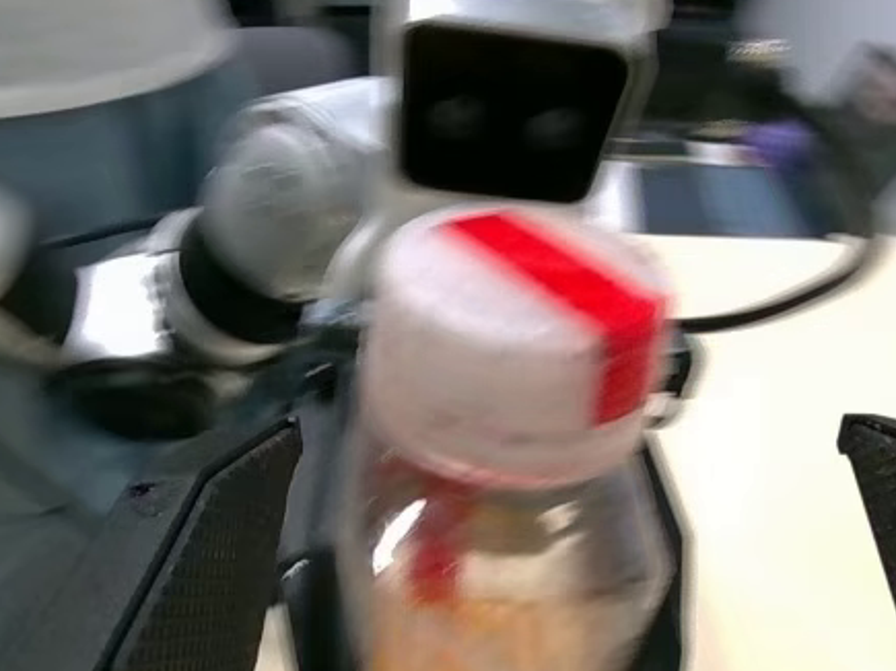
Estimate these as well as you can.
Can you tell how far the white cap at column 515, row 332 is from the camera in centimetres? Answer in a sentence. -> From where the picture was taken, the white cap at column 515, row 332 is about 8.6 centimetres away.
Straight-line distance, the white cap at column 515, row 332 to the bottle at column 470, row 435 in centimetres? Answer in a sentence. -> The white cap at column 515, row 332 and the bottle at column 470, row 435 are 1.4 centimetres apart.
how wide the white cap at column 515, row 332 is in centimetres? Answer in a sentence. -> In reality, the white cap at column 515, row 332 is 3.4 centimetres wide.
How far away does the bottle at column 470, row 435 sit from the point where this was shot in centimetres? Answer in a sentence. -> The depth of the bottle at column 470, row 435 is 9.2 centimetres.
